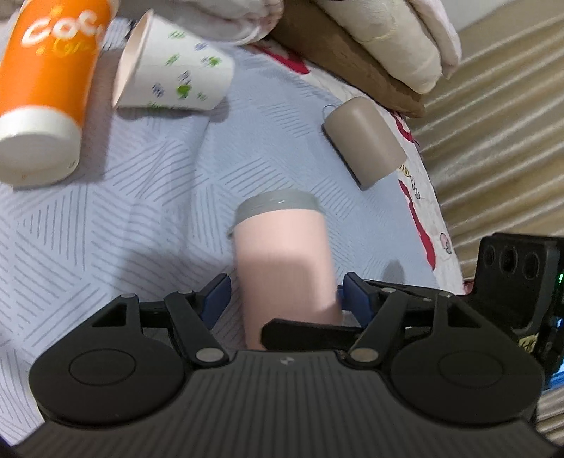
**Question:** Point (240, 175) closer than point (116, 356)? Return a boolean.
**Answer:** False

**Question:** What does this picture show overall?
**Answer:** A black gripper reaches around a pink cup-like object on a blue patterned cloth, with other cups and rolled fabric nearby and a wooden floor beyond.

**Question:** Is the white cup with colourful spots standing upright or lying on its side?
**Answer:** lying on its side

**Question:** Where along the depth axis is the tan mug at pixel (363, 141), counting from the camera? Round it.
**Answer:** 0.31 m.

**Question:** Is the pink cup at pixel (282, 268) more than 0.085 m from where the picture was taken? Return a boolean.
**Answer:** True

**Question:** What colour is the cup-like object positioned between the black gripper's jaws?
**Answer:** Pink

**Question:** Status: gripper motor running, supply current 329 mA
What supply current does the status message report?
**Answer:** 329 mA

